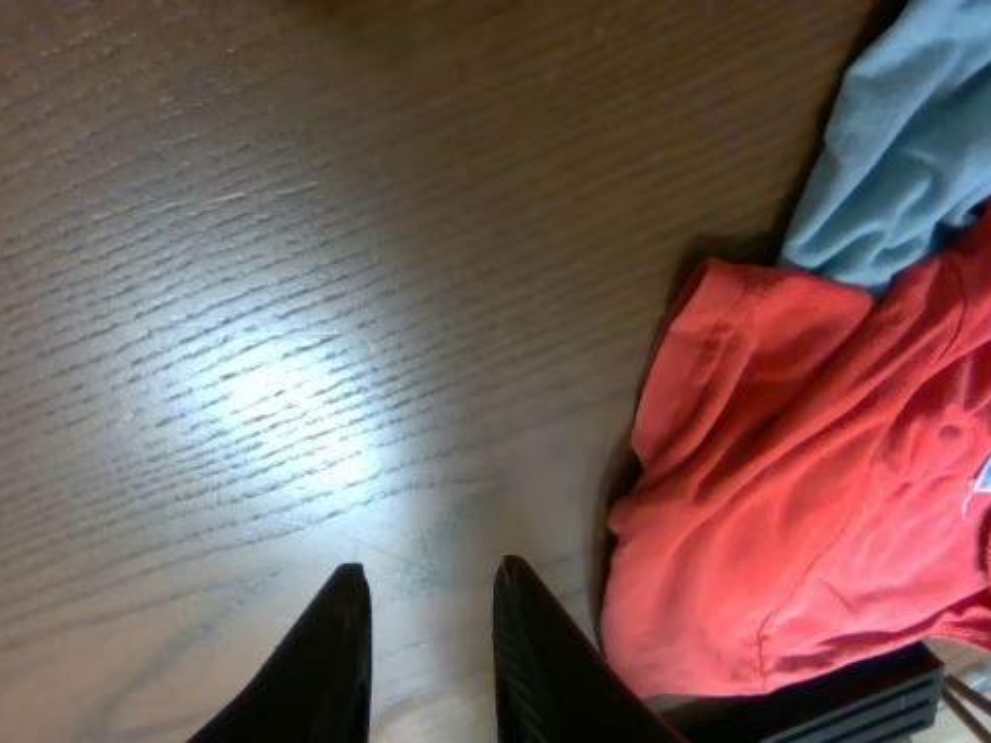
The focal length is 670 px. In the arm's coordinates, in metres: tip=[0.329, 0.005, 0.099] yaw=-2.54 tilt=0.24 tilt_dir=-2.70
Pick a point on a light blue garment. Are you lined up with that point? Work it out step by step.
Light blue garment: pixel (967, 85)
Spot straight below the gripper: (339, 320)
Error right in the image ~ 0.180 m
Error up in the image ~ 0.062 m
Image right, in the arm's axes = (cos(yaw), sin(yaw)) = (cos(-2.54), sin(-2.54)) = (-0.824, -0.566)
Image up, in the arm's axes = (-sin(yaw), cos(yaw)) = (0.566, -0.824)
Move = error right * image right + error up * image up = 0.180 * (-0.824, -0.566) + 0.062 * (0.566, -0.824) = (-0.113, -0.153) m
New position = tip + move = (0.329, 0.005) + (-0.113, -0.153) = (0.216, -0.148) m
Length of the move = sqrt((-0.113)**2 + (-0.153)**2) = 0.190 m
Lined up (within 0.02 m)? 0.190 >= 0.02, so no
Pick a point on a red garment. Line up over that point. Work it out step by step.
Red garment: pixel (835, 401)
Spot straight below the gripper: (339, 320)
Error right in the image ~ 0.151 m
Error up in the image ~ -0.028 m
Image right, in the arm's axes = (cos(yaw), sin(yaw)) = (cos(-2.54), sin(-2.54)) = (-0.824, -0.566)
Image up, in the arm's axes = (-sin(yaw), cos(yaw)) = (0.566, -0.824)
Move = error right * image right + error up * image up = 0.151 * (-0.824, -0.566) + (-0.028) * (0.566, -0.824) = (-0.140, -0.062) m
New position = tip + move = (0.329, 0.005) + (-0.140, -0.062) = (0.189, -0.057) m
Length of the move = sqrt((-0.140)**2 + (-0.062)**2) = 0.153 m
Lined up to begin with (within 0.02 m)? 0.153 >= 0.02, so no
